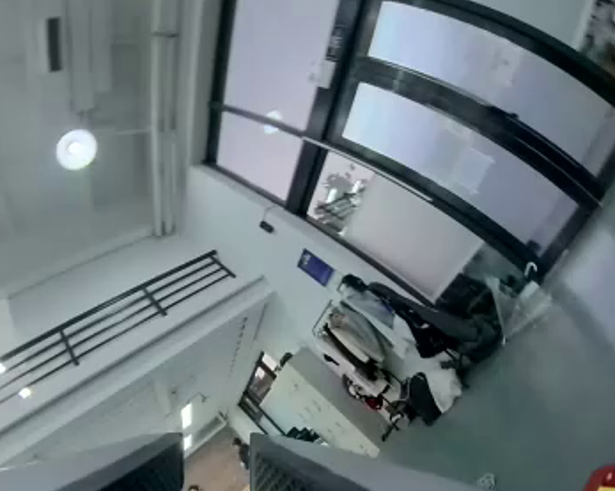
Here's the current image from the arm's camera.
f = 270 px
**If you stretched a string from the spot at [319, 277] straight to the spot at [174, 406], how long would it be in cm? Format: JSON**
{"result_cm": 290}

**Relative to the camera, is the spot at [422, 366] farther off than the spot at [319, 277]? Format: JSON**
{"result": false}

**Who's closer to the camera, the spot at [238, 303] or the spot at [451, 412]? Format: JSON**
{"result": "spot at [451, 412]"}

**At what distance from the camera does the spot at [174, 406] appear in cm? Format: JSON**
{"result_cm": 322}

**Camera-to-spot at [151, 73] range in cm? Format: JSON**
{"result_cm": 316}

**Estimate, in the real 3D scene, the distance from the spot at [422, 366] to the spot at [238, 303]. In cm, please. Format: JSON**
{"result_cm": 230}

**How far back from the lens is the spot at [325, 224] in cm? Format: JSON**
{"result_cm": 347}

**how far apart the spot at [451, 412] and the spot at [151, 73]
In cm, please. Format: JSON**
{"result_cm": 515}

